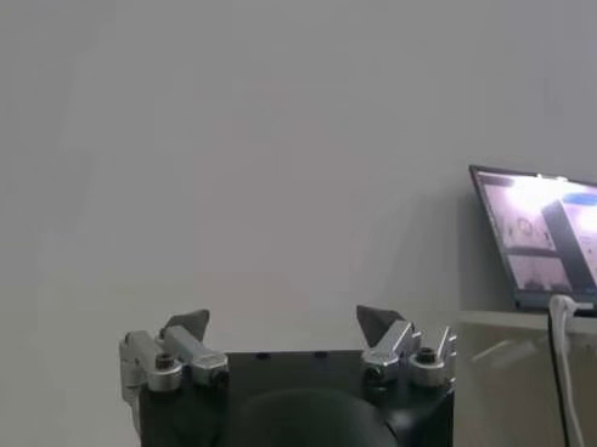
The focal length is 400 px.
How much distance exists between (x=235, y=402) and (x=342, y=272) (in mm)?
444

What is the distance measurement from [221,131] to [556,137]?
597 mm

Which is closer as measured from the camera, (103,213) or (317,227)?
(103,213)

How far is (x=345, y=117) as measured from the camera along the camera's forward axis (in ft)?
2.02

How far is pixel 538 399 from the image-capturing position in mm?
560

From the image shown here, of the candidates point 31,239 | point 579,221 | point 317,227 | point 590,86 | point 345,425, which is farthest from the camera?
point 590,86

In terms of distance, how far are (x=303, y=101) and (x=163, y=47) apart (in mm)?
210

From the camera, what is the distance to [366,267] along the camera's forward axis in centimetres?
58.8

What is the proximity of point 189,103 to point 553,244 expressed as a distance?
0.58 m

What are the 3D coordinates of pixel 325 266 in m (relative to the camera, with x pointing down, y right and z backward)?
(0.061, 0.037, -0.570)

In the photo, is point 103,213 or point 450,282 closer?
point 103,213

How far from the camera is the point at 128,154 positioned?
20.10 inches

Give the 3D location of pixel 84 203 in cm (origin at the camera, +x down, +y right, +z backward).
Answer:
(-2.5, -27.0, -48.7)

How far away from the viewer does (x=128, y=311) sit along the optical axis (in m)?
0.49

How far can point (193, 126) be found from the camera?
54.2 centimetres

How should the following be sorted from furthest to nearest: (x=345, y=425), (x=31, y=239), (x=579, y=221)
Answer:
(x=579, y=221) > (x=31, y=239) > (x=345, y=425)

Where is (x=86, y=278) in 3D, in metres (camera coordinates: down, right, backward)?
(0.068, -0.262, -0.477)

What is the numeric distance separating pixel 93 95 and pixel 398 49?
1.547 ft

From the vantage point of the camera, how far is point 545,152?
728mm

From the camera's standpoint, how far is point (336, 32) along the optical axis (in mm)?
632

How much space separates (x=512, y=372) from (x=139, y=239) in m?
0.54

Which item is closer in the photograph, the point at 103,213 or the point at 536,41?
the point at 103,213

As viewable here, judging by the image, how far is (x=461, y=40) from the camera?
0.71 metres
